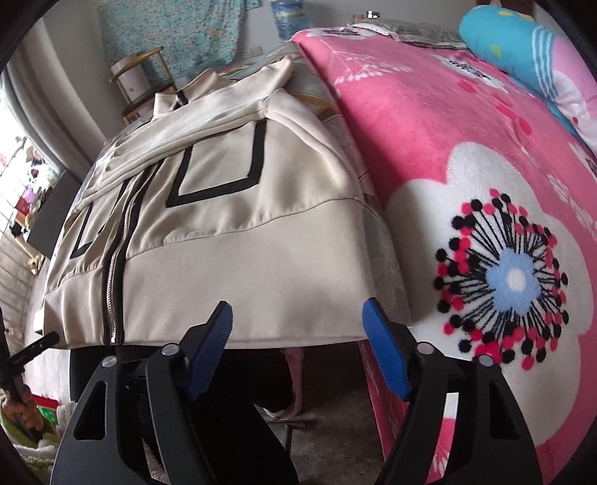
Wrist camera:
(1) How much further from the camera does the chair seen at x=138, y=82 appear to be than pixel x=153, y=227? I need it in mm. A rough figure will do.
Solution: 946 mm farther.
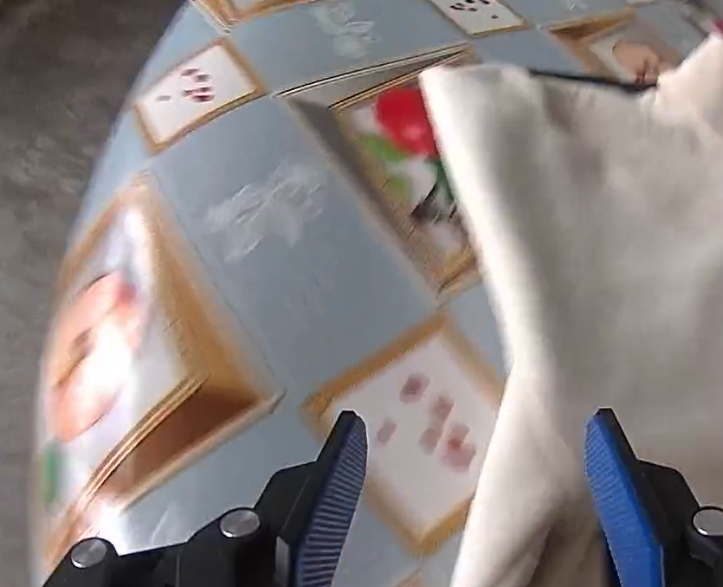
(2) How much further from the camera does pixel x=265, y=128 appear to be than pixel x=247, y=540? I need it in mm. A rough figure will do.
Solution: 168 mm farther.
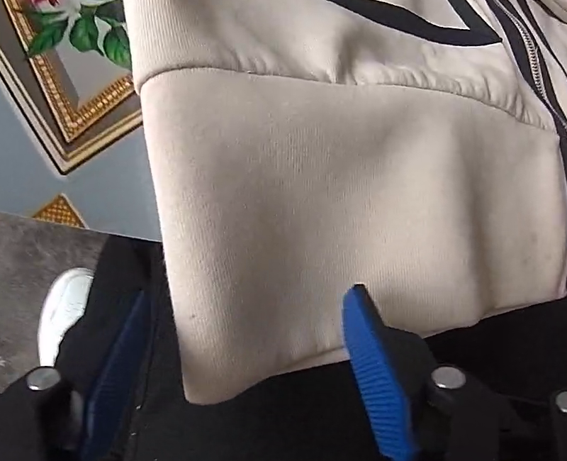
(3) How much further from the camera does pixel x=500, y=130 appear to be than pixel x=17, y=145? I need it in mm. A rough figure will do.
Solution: 68 mm farther.
